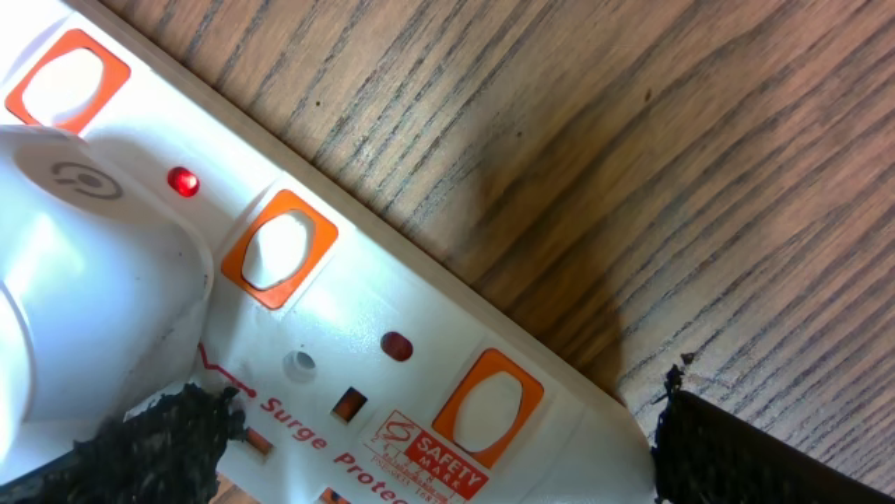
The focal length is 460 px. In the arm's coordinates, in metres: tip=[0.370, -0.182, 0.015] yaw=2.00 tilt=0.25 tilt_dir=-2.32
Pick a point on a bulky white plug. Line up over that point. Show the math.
Bulky white plug: pixel (77, 303)
Where the gripper would land: (442, 416)
Error right in the image ≈ -0.049 m
Error up in the image ≈ 0.032 m
Image right, in the arm's axes = (cos(yaw), sin(yaw)) = (cos(2.00), sin(2.00)) = (-0.416, 0.909)
Image up, in the arm's axes = (-sin(yaw), cos(yaw)) = (-0.909, -0.416)
Move = error right * image right + error up * image up = -0.049 * (-0.416, 0.909) + 0.032 * (-0.909, -0.416) = (-0.009, -0.058) m
Goal = tip + move = (0.370, -0.182) + (-0.009, -0.058) = (0.361, -0.240) m
Distance to move = sqrt((-0.009)^2 + (-0.058)^2) = 0.059 m
Lined up already (within 0.02 m)? 0.059 >= 0.02, so no
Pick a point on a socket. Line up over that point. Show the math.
Socket: pixel (362, 303)
Where the gripper would land: (442, 416)
Error right in the image ≈ -0.017 m
Error up in the image ≈ 0.023 m
Image right, in the arm's axes = (cos(yaw), sin(yaw)) = (cos(2.00), sin(2.00)) = (-0.416, 0.909)
Image up, in the arm's axes = (-sin(yaw), cos(yaw)) = (-0.909, -0.416)
Move = error right * image right + error up * image up = -0.017 * (-0.416, 0.909) + 0.023 * (-0.909, -0.416) = (-0.014, -0.025) m
Goal = tip + move = (0.370, -0.182) + (-0.014, -0.025) = (0.356, -0.207) m
Distance to move = sqrt((-0.014)^2 + (-0.025)^2) = 0.029 m
Lined up already (within 0.02 m)? 0.029 >= 0.02, so no
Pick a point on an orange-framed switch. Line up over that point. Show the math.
Orange-framed switch: pixel (280, 248)
Where the gripper would land: (442, 416)
Error right in the image ≈ -0.034 m
Error up in the image ≈ 0.034 m
Image right, in the arm's axes = (cos(yaw), sin(yaw)) = (cos(2.00), sin(2.00)) = (-0.416, 0.909)
Image up, in the arm's axes = (-sin(yaw), cos(yaw)) = (-0.909, -0.416)
Move = error right * image right + error up * image up = -0.034 * (-0.416, 0.909) + 0.034 * (-0.909, -0.416) = (-0.017, -0.045) m
Goal = tip + move = (0.370, -0.182) + (-0.017, -0.045) = (0.353, -0.227) m
Distance to move = sqrt((-0.017)^2 + (-0.045)^2) = 0.048 m
Lined up already (within 0.02 m)? 0.048 >= 0.02, so no
